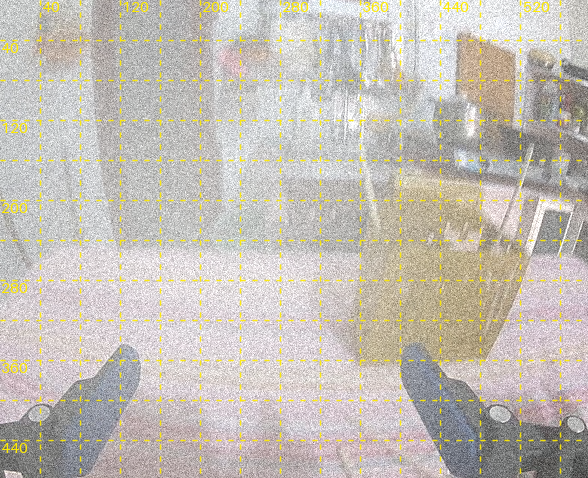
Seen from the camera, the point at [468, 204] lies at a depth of 29.0 centimetres.
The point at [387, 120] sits 140.4 centimetres from the camera.
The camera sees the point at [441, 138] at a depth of 118.9 centimetres.
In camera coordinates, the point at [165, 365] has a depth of 26.0 centimetres.
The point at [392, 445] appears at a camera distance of 20.1 centimetres.
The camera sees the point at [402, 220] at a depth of 29.6 centimetres.
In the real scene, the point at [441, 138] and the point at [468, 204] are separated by 107.5 centimetres, point to point.
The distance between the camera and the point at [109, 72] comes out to 121.8 centimetres.
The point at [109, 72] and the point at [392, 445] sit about 172.0 centimetres from each other.
